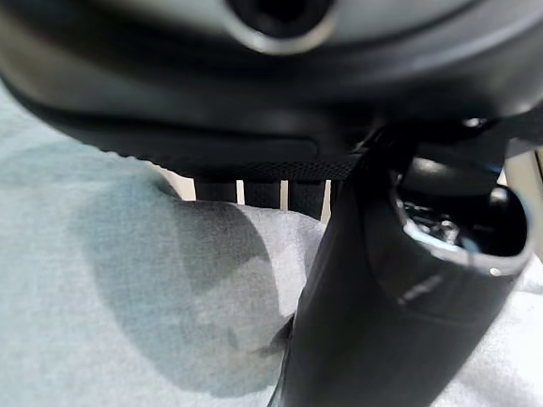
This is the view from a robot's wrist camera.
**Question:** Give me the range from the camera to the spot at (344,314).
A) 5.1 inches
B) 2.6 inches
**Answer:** B)

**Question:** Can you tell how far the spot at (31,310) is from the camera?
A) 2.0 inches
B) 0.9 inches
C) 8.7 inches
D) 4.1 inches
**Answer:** D)

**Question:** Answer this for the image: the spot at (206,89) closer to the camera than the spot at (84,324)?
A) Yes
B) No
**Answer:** A)

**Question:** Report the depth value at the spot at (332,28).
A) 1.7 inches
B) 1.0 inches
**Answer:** A)

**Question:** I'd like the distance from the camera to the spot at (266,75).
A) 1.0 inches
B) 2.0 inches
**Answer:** B)

